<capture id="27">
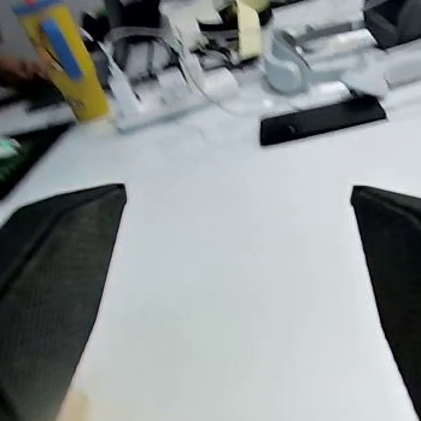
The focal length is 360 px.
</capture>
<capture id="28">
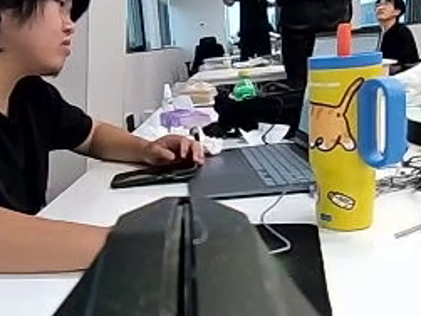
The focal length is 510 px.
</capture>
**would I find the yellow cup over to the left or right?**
right

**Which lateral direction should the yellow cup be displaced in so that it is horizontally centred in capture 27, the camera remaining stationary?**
right

